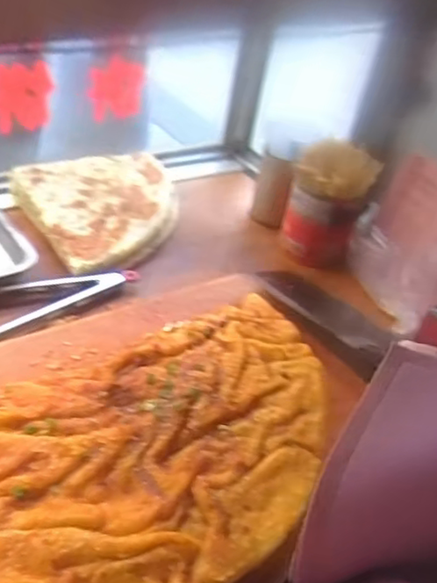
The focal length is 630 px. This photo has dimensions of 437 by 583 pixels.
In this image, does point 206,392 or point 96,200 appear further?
point 96,200

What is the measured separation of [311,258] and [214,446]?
0.486 m

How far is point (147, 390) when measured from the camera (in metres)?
0.592

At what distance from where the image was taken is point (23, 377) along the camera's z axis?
2.136 feet

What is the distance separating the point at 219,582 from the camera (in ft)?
1.552

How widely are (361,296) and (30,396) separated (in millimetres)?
520

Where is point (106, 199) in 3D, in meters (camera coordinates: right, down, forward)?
(-0.165, -0.134, 0.937)

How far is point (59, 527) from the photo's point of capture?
0.472 m

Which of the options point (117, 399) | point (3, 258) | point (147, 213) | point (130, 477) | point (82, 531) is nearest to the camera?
point (82, 531)

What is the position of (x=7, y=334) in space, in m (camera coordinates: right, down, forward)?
(-0.239, 0.048, 0.700)

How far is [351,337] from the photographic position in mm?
750

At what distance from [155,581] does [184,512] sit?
65 millimetres

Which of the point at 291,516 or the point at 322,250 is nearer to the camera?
the point at 291,516

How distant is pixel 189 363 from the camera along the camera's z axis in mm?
630

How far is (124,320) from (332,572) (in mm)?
555

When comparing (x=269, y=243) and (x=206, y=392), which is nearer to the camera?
(x=206, y=392)

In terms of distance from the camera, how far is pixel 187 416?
1.897ft

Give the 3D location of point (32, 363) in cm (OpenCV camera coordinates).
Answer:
(-20.1, 7.8, 66.7)

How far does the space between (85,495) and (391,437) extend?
0.354m

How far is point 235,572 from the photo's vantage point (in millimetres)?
483

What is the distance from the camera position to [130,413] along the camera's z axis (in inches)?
22.29

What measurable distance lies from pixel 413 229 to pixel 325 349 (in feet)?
0.839

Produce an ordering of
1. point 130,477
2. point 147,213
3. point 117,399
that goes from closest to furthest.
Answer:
1. point 130,477
2. point 117,399
3. point 147,213
